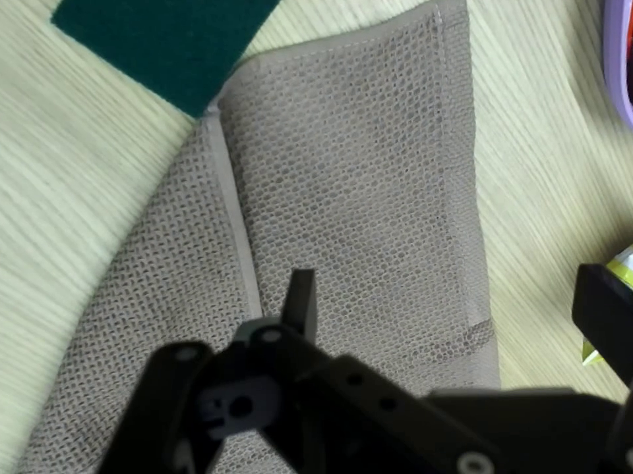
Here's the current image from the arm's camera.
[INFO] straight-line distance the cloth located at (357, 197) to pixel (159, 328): 136 millimetres.
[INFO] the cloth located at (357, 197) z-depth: 284 millimetres.
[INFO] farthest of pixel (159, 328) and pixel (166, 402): Pixel (159, 328).
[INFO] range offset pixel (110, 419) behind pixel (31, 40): 78 millimetres.
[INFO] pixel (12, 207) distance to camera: 256 millimetres.
